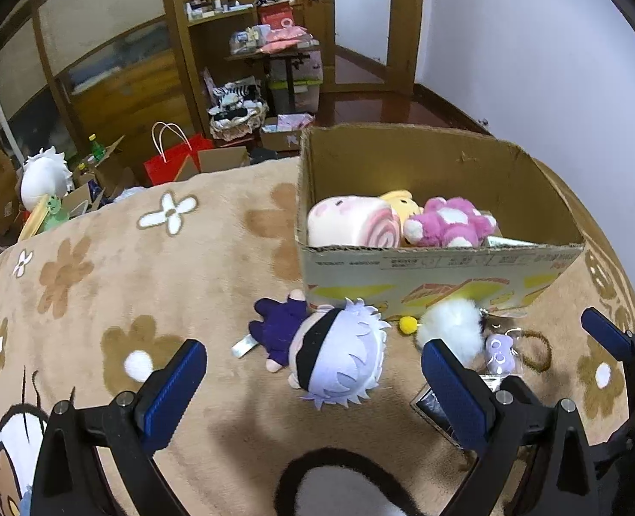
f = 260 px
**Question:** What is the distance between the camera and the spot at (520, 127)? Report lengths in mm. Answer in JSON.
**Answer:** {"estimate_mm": 972}

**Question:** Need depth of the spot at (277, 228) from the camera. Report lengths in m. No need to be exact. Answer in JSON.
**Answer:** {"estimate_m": 0.30}

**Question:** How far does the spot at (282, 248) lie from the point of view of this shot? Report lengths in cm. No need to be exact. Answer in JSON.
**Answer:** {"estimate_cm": 28}

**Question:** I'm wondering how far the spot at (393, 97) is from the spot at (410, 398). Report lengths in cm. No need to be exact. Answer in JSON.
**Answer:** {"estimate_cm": 210}

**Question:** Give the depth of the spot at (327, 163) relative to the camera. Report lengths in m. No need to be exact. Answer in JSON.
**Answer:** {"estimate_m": 0.25}

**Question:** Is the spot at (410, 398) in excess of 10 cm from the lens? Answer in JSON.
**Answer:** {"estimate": true}

